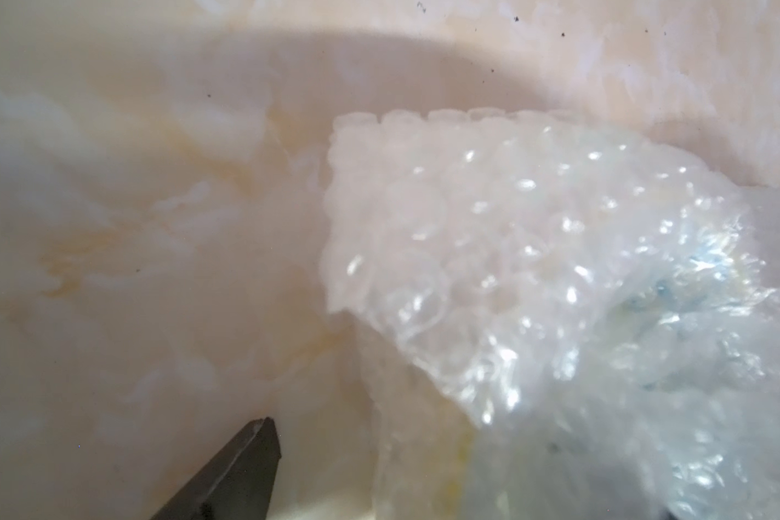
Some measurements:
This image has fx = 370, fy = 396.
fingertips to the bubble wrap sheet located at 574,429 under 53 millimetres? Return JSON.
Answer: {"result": true}
